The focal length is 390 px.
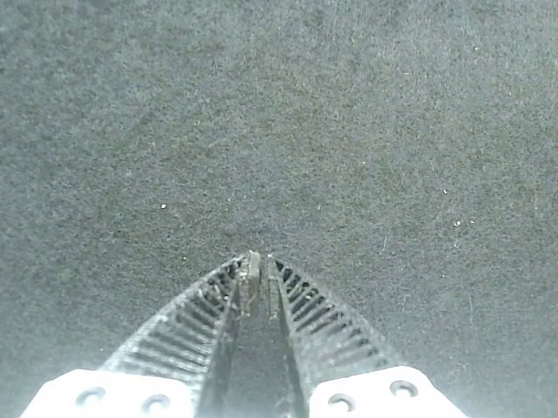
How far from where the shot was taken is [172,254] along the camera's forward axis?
0.147 meters

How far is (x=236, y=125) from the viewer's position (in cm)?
15.4

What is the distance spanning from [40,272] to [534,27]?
0.218m

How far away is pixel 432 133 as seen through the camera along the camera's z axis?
158mm

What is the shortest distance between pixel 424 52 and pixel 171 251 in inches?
5.02

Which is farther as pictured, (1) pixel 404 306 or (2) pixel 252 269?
(1) pixel 404 306

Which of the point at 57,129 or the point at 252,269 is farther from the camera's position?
the point at 57,129

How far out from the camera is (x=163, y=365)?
0.275 ft

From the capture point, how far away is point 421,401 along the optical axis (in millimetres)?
73

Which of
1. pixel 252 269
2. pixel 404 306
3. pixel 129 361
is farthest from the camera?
pixel 404 306

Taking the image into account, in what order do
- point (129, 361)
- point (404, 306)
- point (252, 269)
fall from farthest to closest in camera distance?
point (404, 306) → point (252, 269) → point (129, 361)

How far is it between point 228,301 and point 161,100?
0.087 metres

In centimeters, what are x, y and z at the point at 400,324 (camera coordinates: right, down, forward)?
(4.6, 4.5, 14.9)

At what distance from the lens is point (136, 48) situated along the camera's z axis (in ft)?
0.509

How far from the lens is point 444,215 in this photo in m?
0.154

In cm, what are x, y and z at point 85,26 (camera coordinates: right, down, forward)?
(-7.4, -6.9, 15.3)

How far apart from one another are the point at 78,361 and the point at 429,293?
0.131m

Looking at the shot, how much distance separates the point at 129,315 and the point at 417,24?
0.160m

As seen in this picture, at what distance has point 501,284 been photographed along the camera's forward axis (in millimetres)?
152

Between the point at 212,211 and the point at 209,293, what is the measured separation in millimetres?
48

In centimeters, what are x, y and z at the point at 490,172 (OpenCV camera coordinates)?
(8.4, -1.3, 15.7)

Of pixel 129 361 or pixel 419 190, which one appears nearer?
pixel 129 361

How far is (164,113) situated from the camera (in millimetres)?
153
